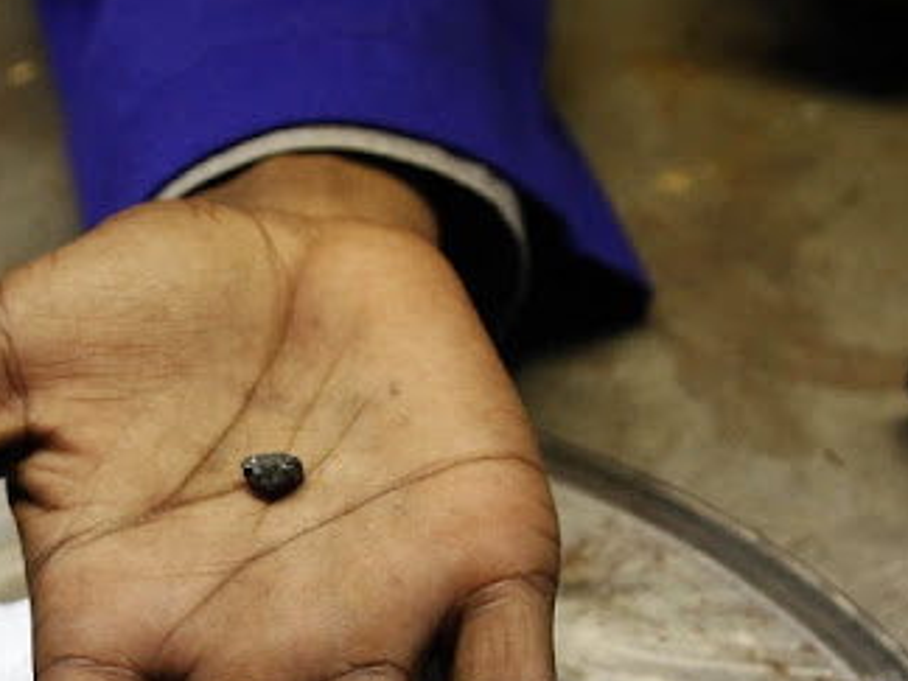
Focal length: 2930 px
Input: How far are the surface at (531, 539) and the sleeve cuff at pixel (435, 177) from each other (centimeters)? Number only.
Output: 13.8
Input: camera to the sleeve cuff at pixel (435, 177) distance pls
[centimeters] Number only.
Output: 69.5
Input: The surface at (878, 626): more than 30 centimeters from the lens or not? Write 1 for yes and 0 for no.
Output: 1
